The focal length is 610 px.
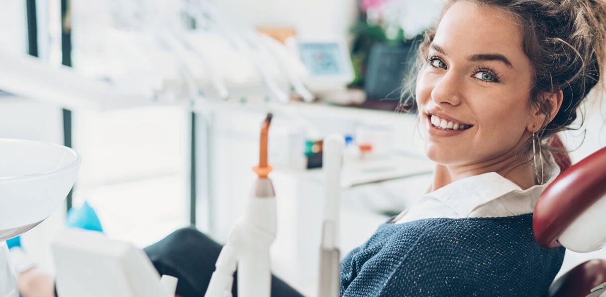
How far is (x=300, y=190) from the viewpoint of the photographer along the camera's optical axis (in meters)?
2.63

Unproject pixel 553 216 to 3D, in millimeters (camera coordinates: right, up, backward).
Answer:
(300, -81, -719)

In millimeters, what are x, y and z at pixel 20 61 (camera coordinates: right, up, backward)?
(-577, 177, -1275)

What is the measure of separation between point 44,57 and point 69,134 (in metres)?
0.32

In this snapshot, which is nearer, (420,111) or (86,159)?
(420,111)

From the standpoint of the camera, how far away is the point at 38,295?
1.63m

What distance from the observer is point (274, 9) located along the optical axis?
306 centimetres

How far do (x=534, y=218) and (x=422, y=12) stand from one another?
2681 millimetres

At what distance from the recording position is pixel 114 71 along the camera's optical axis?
7.17ft

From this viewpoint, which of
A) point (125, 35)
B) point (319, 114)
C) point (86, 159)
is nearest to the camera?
point (125, 35)

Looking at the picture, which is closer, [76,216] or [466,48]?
[466,48]

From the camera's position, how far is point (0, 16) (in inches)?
93.7

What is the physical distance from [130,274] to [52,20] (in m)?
2.08

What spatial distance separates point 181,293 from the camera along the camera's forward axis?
1.28 m

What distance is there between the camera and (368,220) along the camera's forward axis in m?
2.40

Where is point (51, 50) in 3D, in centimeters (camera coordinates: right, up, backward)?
(-99, 39, -247)

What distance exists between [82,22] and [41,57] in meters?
0.23

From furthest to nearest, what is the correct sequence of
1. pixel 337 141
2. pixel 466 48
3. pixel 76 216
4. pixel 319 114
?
pixel 319 114, pixel 76 216, pixel 466 48, pixel 337 141

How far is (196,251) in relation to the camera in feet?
4.31

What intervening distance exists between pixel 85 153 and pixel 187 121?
503 mm

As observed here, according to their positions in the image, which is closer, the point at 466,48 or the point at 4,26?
the point at 466,48

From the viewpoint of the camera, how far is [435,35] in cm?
114

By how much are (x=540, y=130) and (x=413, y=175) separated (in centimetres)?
97
